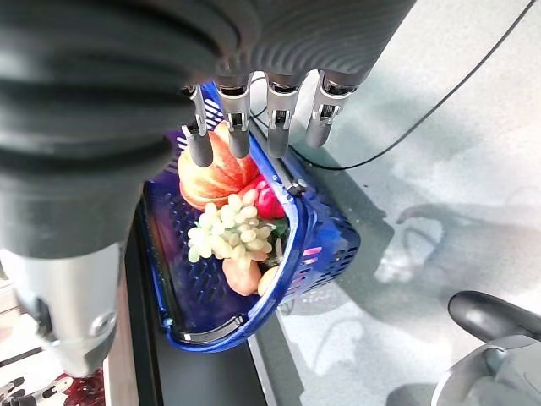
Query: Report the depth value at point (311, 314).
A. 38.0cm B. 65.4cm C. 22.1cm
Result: B
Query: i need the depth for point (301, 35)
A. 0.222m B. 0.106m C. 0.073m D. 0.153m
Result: C
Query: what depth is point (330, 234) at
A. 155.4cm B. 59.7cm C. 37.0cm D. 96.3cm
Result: C
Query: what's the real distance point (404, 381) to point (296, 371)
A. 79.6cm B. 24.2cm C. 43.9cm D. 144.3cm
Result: B
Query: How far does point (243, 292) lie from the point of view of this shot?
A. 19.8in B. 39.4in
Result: A
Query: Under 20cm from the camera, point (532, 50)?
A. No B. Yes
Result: A
